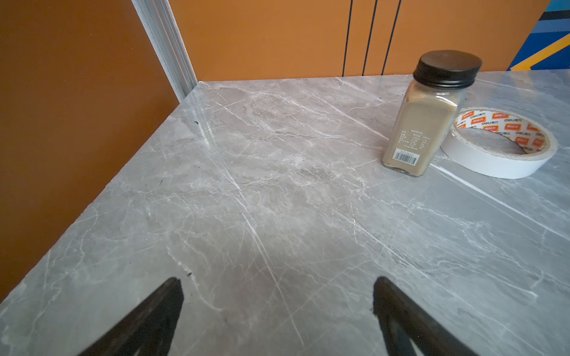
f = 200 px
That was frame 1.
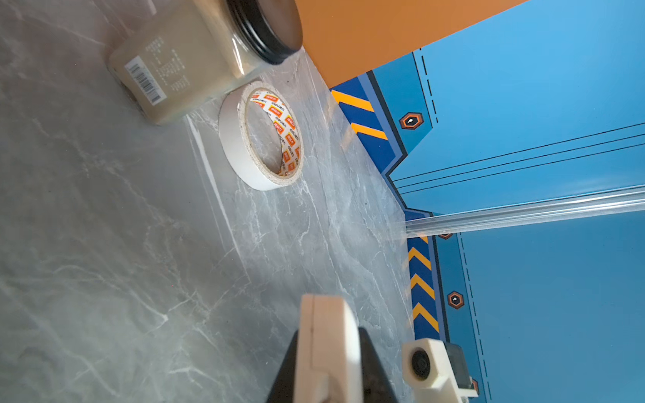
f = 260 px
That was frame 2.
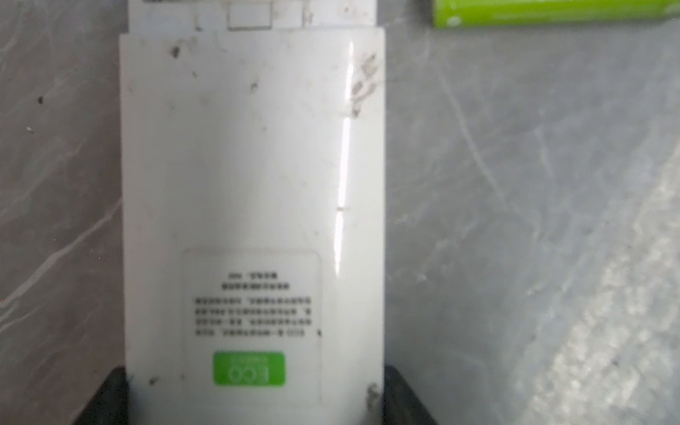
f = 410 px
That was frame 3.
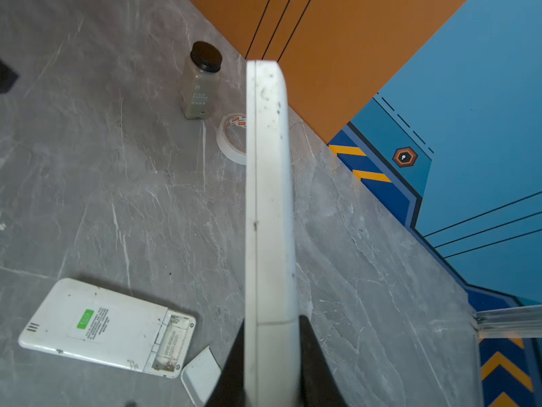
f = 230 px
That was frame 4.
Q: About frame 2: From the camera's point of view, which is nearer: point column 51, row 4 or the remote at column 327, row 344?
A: remote at column 327, row 344
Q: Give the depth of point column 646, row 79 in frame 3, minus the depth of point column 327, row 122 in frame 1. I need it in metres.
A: -0.216
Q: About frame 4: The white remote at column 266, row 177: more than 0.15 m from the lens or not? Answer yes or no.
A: no
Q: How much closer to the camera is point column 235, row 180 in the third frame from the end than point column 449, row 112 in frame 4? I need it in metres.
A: 0.176
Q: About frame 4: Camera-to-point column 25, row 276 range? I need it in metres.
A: 0.224
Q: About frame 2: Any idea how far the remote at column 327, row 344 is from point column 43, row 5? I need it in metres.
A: 0.202
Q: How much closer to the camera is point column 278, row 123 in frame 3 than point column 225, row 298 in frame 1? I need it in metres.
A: 0.084
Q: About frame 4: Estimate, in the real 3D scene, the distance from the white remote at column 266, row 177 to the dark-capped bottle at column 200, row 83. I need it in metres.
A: 0.323
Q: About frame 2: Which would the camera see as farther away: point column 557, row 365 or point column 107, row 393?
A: point column 557, row 365
